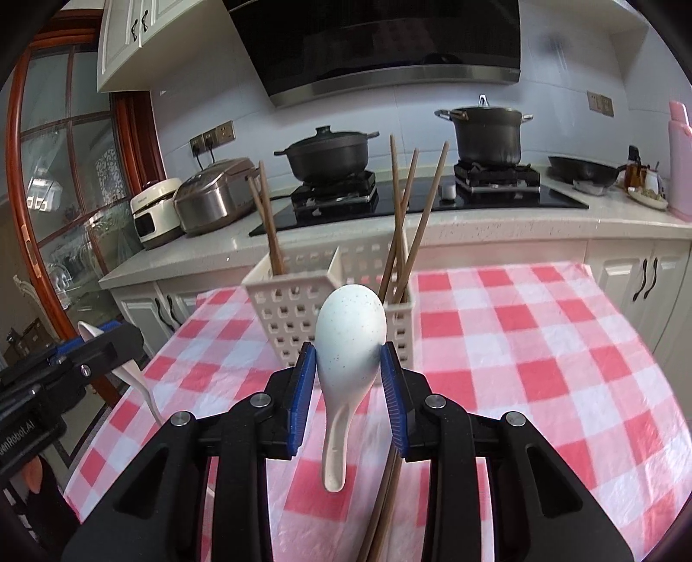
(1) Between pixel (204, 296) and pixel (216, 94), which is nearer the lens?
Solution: pixel (204, 296)
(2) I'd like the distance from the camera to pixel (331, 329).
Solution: 121 mm
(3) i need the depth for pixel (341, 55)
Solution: 622 mm
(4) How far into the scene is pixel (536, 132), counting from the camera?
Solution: 729 mm
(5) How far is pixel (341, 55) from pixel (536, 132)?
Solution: 788 mm
